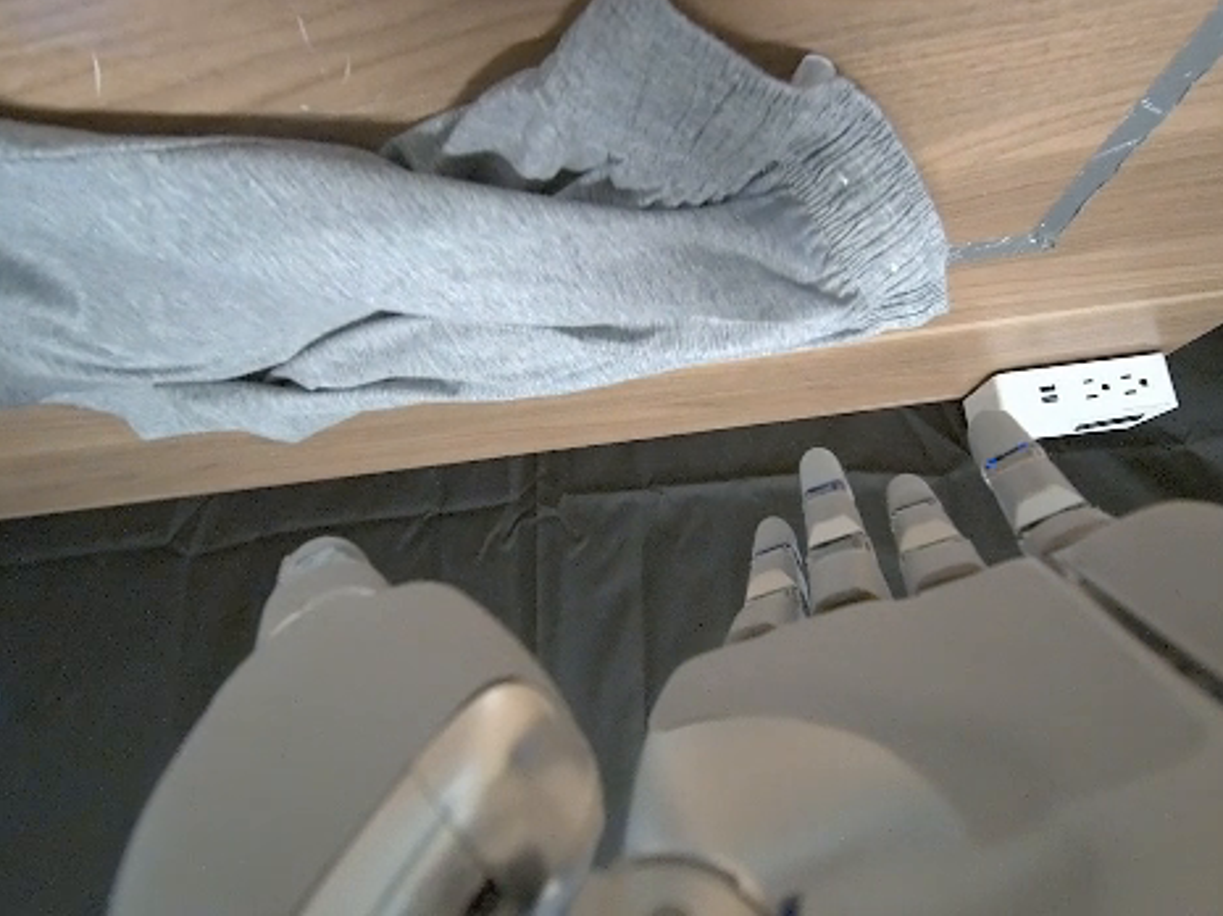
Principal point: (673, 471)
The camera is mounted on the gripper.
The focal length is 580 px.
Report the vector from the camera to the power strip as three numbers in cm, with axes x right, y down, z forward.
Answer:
(37.0, -6.1, 50.4)
